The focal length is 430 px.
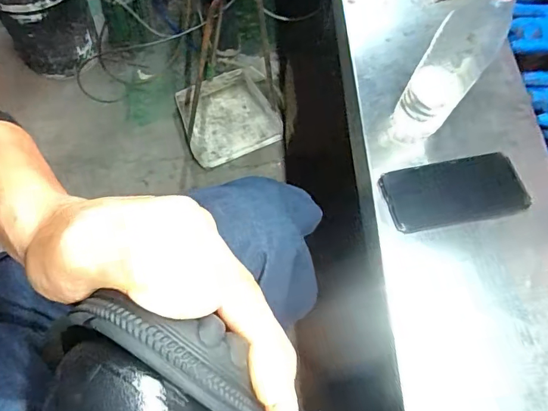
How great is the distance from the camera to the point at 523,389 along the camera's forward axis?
0.490m

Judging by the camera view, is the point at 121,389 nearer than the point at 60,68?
Yes

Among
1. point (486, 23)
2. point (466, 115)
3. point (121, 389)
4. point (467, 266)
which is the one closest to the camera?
point (121, 389)

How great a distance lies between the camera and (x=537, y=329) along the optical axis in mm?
517

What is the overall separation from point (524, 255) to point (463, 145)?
160 millimetres

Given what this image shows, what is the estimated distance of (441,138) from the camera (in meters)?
0.624

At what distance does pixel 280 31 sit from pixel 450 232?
112.2cm

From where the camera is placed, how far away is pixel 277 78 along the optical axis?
1.563 metres

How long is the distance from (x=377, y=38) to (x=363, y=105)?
13.7cm

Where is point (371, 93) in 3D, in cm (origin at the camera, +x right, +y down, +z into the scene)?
(13.5, -16.0, 64.2)

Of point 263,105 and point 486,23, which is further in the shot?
point 263,105

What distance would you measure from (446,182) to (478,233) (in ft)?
0.238

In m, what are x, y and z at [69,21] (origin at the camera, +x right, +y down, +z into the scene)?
(-0.736, -0.665, 1.470)

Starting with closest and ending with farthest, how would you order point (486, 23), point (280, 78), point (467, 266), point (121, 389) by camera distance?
1. point (121, 389)
2. point (486, 23)
3. point (467, 266)
4. point (280, 78)

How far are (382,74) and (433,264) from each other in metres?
0.286

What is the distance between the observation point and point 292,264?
519mm

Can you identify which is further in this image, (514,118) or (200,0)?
(200,0)

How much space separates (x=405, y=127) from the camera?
2.031 feet

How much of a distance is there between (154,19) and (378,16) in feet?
4.198

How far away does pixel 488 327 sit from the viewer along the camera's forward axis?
51.7 cm

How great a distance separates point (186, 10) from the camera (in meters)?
1.680

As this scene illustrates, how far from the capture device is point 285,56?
1.508 metres

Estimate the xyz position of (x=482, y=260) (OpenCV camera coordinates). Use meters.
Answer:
(0.239, 0.064, 0.547)
